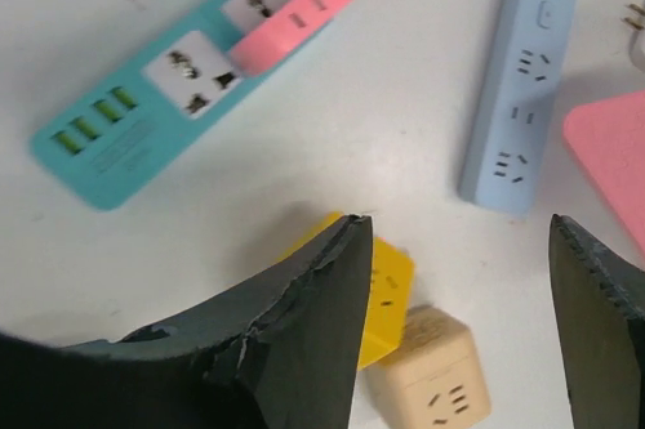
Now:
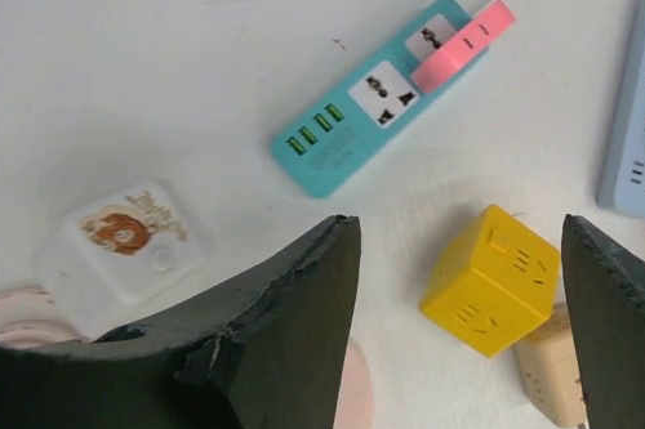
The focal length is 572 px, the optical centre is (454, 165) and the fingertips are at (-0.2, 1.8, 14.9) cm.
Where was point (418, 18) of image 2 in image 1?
out of view
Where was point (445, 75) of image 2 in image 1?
[272, 58]
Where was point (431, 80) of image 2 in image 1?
[255, 62]
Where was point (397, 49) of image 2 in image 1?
[213, 15]
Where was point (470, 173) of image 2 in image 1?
[308, 165]
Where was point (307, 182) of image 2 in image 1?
[86, 190]
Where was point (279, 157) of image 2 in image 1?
[44, 158]
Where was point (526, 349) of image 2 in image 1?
[377, 371]
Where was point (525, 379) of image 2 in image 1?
[376, 397]
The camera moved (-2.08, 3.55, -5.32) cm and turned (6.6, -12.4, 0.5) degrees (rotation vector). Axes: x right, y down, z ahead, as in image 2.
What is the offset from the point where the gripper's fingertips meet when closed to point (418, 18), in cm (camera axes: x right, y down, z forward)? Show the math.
Same point in image 1: out of view, so can't triangulate
Depth by eye ≈ 37.9 cm
Right of the camera = (x − centre x) × depth / focal length = (418 − 454) × 37.9 / 572 = -2.4 cm
Down from the camera = (y − centre y) × depth / focal length = (18 − 165) × 37.9 / 572 = -9.7 cm
From the fingertips = (right, down, depth) − fingertips = (-2.4, -9.7, 37.9) − (-0.2, 1.8, 14.9) = (-2.2, -11.5, 23.0) cm
Between the fingers? no
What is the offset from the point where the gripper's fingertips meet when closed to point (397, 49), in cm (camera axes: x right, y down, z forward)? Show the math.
Same point in image 1: (213, 15)
Lens distortion: small
With the camera's turn undone = (213, 15) rotated by (-6.6, 12.4, -0.5) degrees = (351, 92)
Shift in x = 351 − 397 = -46 px
Pixels from centre = 351 − 454 = -103 px
Depth = (focal length × move right − pixels from centre × move ahead) / shift = (572 × (-2.08) − (-103) × (-5.32)) / (-46) = (-1189.76 − 547.96) / (-46) = -1737.72 / (-46) = 37.8 cm
Right of the camera = (x − centre x) × depth / focal length = (397 − 454) × 37.8 / 572 = -3.8 cm
Down from the camera = (y − centre y) × depth / focal length = (49 − 165) × 37.8 / 572 = -7.7 cm
From the fingertips = (right, down, depth) − fingertips = (-3.8, -7.7, 37.8) − (-0.2, 1.8, 14.9) = (-3.6, -9.5, 22.9) cm
Between the fingers? no
